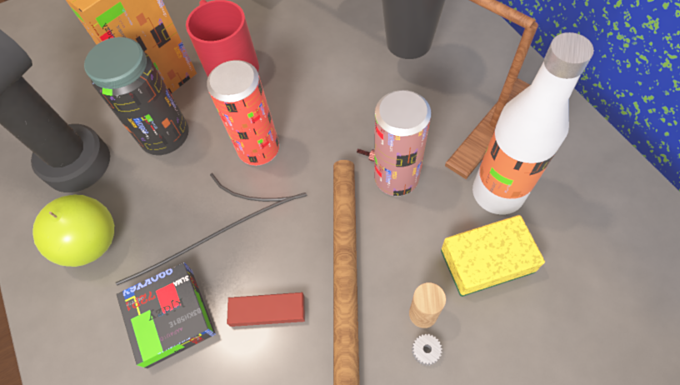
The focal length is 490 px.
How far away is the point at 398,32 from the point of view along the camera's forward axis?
1.853 ft

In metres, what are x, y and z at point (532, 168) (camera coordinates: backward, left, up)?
(-0.459, -0.181, 0.022)

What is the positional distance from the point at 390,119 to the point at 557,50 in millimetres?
154

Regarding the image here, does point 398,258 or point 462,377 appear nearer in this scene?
point 462,377

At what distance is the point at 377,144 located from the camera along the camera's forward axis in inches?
19.57

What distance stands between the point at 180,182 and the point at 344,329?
10.77 inches

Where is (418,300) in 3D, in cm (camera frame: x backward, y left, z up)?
(-45.2, -7.3, -10.0)

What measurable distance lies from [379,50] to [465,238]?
1.004 feet

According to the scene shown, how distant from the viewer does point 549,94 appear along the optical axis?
0.387 m

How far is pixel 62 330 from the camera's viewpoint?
52.0cm

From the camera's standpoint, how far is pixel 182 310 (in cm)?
49.4

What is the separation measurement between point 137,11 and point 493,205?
45.0 centimetres

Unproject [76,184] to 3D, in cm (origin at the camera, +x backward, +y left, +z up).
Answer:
(-58.0, 31.4, 0.9)

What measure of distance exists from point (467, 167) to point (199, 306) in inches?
13.09

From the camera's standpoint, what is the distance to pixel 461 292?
502 mm

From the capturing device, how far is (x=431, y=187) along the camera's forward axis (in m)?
0.572

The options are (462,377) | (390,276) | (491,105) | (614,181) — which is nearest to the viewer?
(462,377)

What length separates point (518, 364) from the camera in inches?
18.85

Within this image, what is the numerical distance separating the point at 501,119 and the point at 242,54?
0.336m

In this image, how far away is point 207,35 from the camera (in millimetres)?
644

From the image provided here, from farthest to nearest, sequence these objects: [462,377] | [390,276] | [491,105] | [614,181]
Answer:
[491,105]
[614,181]
[390,276]
[462,377]

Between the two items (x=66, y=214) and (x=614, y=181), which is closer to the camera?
(x=66, y=214)

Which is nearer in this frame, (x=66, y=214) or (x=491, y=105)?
(x=66, y=214)
